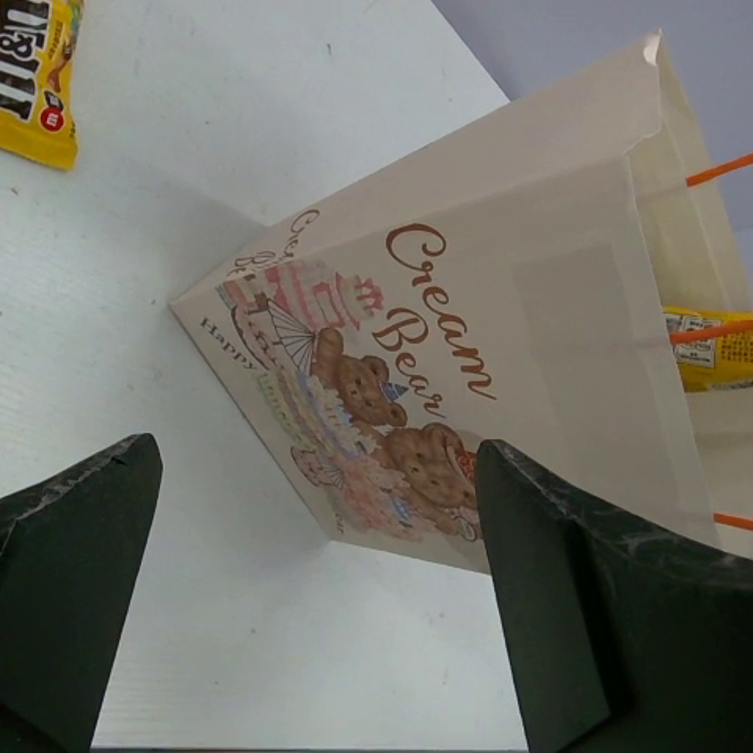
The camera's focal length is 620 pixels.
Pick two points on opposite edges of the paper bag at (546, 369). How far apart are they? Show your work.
True size: about 29.3 cm
Opposite edges: (297, 490), (745, 274)
Size in the image = sqrt((745 - 297)^2 + (490 - 274)^2) = 497 px
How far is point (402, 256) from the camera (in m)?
0.254
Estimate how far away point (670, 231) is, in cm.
31.1
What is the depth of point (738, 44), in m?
0.627
